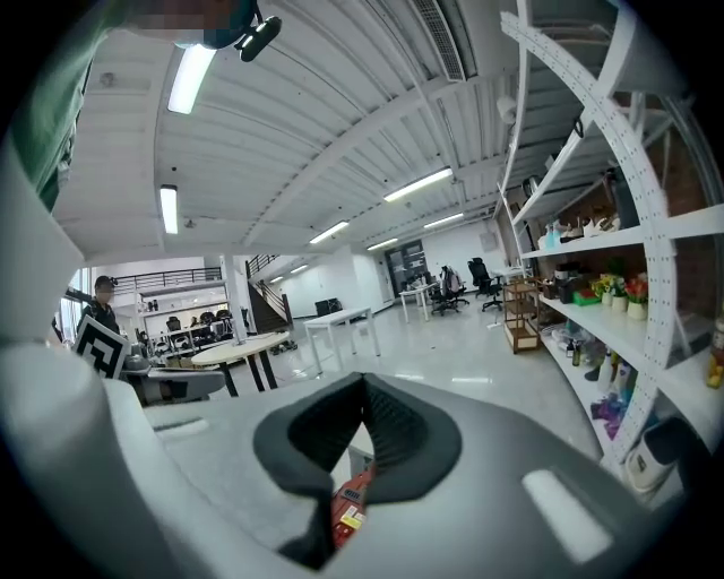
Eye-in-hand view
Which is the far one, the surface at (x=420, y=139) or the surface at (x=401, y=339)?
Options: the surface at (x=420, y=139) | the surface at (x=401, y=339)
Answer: the surface at (x=401, y=339)
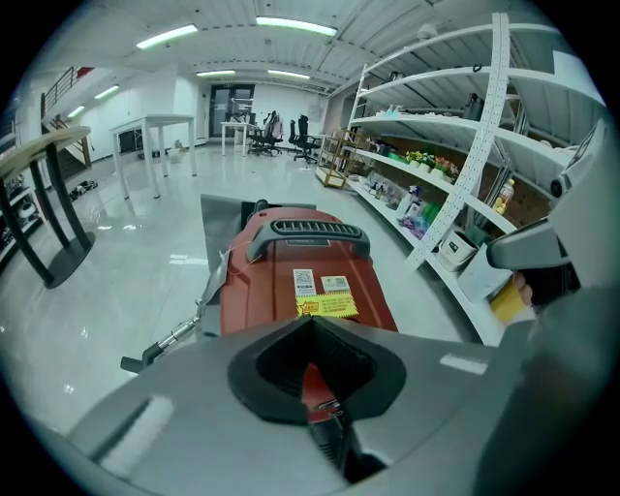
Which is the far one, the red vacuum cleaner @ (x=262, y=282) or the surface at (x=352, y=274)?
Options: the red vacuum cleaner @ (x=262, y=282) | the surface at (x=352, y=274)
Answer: the surface at (x=352, y=274)
